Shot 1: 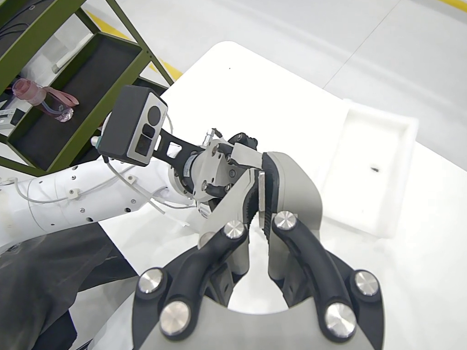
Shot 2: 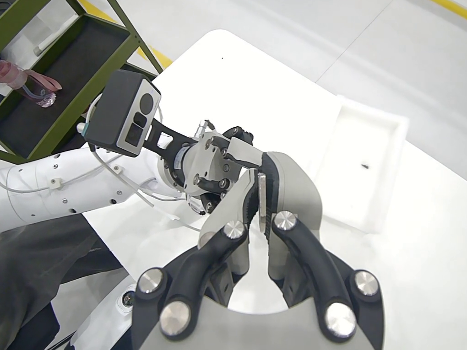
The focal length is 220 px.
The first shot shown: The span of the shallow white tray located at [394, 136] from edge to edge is 15cm.
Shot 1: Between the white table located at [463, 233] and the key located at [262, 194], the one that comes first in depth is the key.
